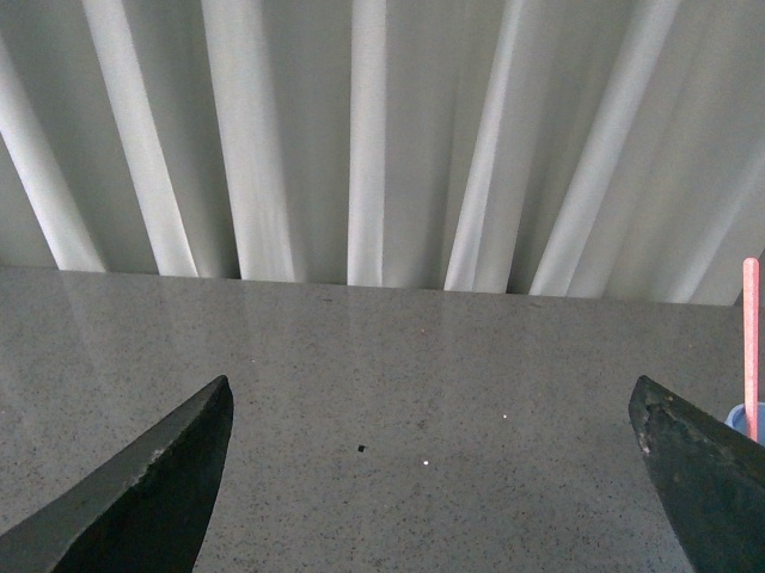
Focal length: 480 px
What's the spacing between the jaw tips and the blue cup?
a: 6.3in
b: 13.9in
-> b
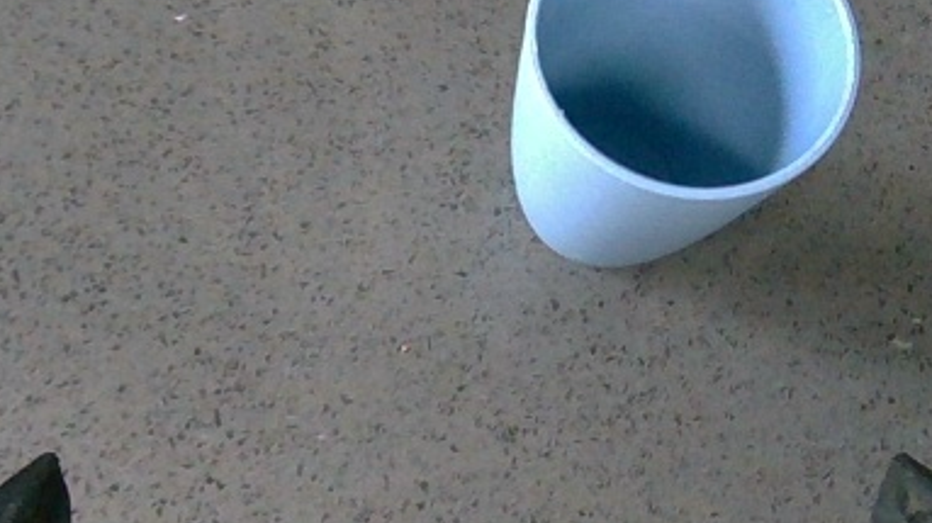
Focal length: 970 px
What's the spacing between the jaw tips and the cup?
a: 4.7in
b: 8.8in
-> b
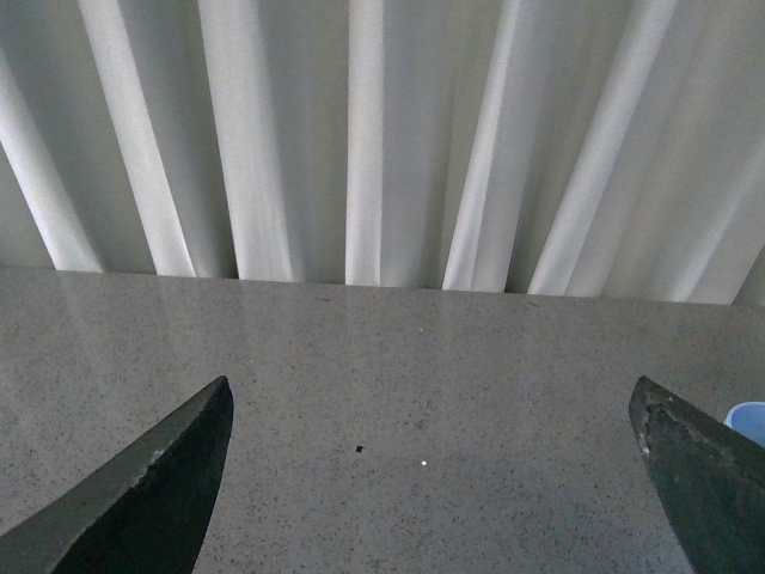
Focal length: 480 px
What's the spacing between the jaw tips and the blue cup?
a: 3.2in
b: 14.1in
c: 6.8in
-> b
